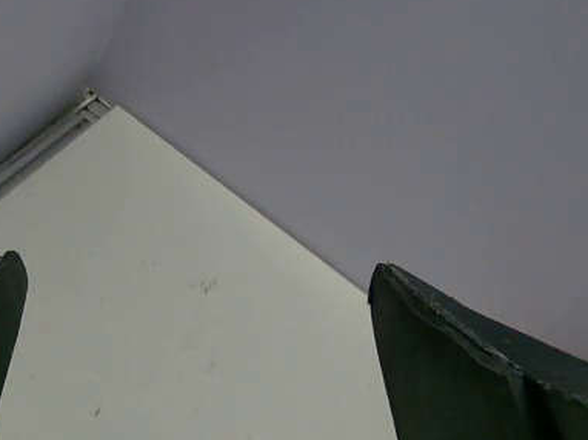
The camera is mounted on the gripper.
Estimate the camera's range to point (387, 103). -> ~71.1 centimetres.
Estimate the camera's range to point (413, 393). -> ~12.2 centimetres.
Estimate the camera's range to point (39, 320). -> ~57.6 centimetres.
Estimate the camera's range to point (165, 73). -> ~76.3 centimetres.
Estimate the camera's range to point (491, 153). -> ~71.6 centimetres.
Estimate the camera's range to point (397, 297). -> ~13.3 centimetres.
